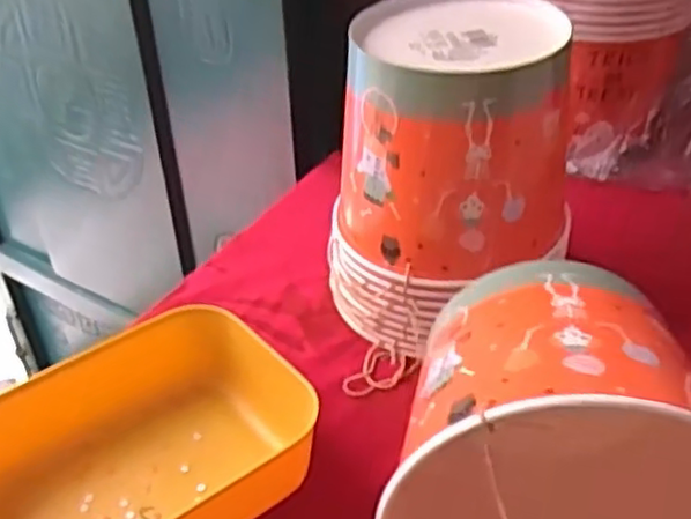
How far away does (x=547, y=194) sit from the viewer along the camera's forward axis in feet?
1.66

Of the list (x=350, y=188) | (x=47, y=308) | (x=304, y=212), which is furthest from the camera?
(x=47, y=308)

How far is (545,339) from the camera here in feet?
1.11

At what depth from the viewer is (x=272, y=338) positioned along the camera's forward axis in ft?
1.84

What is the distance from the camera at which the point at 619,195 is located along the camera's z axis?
0.70m

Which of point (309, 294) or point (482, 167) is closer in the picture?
point (482, 167)

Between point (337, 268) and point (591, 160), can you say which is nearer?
point (337, 268)

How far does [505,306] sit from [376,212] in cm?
14.7

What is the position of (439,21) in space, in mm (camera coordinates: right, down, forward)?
(59, -150, 510)

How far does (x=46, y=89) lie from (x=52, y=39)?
76mm

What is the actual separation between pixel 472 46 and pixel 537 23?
41mm

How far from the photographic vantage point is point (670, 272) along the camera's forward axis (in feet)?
2.00

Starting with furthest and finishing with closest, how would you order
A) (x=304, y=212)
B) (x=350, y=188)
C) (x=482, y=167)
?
(x=304, y=212) > (x=350, y=188) > (x=482, y=167)

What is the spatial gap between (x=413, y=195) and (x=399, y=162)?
2.2 centimetres

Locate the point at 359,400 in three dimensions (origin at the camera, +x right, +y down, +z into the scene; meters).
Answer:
(0.009, 0.091, 0.506)

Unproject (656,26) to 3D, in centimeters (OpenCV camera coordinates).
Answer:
(24.2, -18.1, 63.6)

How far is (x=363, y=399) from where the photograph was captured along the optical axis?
50.7 centimetres

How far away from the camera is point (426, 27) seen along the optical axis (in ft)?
1.66

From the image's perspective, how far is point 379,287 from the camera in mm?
524

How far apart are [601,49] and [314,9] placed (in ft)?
0.78

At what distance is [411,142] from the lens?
1.543 ft

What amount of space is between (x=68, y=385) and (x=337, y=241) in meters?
0.20

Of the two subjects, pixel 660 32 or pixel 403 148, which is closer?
pixel 403 148
